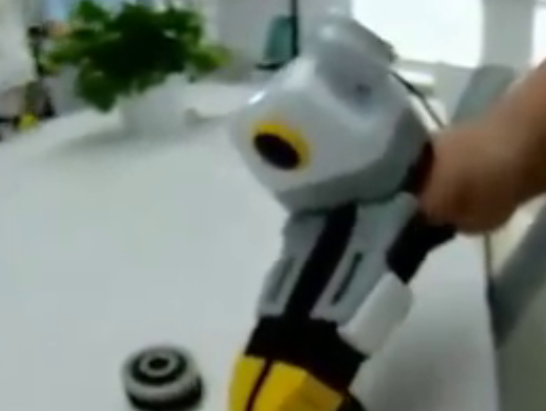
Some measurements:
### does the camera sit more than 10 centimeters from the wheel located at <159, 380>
yep

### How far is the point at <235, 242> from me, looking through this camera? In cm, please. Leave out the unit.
41.8

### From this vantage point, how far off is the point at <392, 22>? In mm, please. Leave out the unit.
4473

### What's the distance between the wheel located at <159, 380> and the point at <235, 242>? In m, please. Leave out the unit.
0.215

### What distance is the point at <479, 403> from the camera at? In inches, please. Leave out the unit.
8.9

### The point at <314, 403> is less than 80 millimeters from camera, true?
nope

